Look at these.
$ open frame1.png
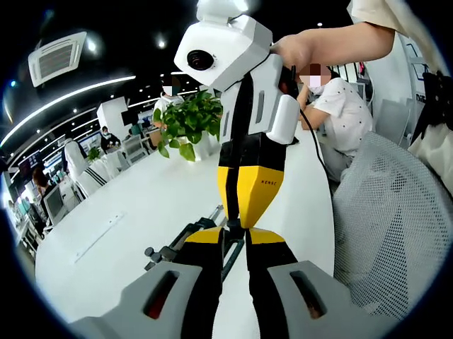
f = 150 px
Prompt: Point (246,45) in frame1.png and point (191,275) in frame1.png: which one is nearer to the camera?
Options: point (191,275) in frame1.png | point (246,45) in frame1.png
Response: point (191,275) in frame1.png

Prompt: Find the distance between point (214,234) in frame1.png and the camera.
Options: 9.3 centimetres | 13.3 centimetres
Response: 9.3 centimetres

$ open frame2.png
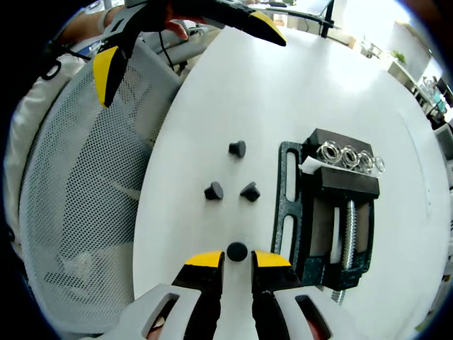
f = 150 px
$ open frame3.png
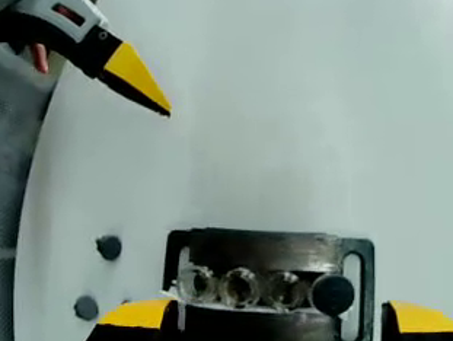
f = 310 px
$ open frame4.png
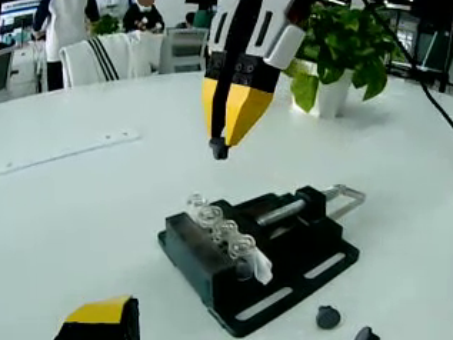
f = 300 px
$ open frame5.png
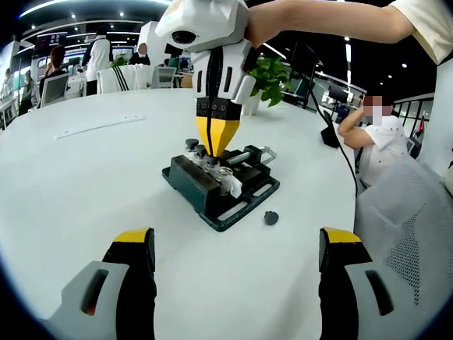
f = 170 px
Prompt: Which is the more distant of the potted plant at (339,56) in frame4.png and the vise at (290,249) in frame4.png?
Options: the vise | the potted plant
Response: the potted plant

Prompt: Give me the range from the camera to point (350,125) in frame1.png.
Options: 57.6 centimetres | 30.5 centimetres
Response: 57.6 centimetres

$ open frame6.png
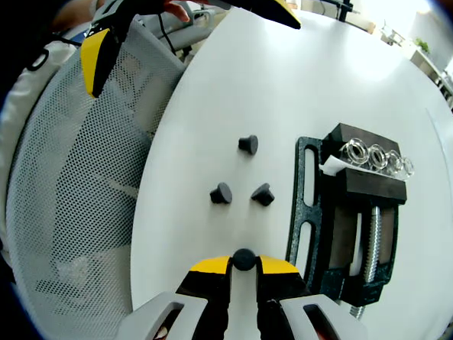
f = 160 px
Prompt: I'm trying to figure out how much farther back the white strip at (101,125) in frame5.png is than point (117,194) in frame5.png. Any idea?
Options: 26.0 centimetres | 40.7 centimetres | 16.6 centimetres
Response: 16.6 centimetres

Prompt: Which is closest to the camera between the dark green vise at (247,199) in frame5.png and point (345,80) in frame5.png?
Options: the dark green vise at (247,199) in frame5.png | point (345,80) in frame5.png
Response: the dark green vise at (247,199) in frame5.png

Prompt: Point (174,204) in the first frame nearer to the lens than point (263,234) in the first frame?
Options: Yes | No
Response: No

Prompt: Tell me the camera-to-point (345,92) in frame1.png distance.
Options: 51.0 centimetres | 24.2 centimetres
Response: 51.0 centimetres

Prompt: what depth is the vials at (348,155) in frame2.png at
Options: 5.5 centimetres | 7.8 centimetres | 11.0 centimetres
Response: 11.0 centimetres

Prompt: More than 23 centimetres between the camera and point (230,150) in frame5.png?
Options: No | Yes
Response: Yes

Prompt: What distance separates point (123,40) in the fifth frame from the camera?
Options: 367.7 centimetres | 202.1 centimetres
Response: 367.7 centimetres

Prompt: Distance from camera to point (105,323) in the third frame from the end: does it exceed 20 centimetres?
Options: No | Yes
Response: No

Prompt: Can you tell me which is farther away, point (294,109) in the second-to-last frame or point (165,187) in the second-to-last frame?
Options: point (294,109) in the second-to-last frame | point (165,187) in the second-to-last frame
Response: point (294,109) in the second-to-last frame

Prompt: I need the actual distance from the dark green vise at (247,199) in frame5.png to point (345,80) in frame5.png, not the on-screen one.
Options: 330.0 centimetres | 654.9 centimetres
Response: 654.9 centimetres

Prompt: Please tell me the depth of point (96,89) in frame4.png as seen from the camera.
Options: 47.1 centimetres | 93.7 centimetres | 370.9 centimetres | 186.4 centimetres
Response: 93.7 centimetres

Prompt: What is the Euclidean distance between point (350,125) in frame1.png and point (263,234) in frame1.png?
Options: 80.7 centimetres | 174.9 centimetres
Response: 80.7 centimetres

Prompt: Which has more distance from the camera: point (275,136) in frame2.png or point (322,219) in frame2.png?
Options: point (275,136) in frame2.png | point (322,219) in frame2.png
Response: point (275,136) in frame2.png

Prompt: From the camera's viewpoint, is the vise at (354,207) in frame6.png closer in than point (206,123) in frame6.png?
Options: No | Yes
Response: Yes

